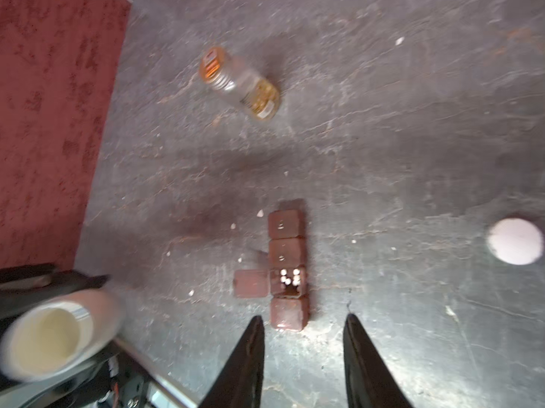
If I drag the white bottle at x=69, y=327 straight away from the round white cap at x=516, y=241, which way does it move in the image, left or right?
left
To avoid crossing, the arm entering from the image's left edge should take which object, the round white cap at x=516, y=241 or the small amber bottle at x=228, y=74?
the small amber bottle
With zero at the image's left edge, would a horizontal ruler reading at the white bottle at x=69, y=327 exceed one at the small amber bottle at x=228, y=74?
no
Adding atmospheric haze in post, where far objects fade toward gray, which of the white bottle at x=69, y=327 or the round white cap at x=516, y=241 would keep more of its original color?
the white bottle
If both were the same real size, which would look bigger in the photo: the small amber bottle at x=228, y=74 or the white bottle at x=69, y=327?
the white bottle
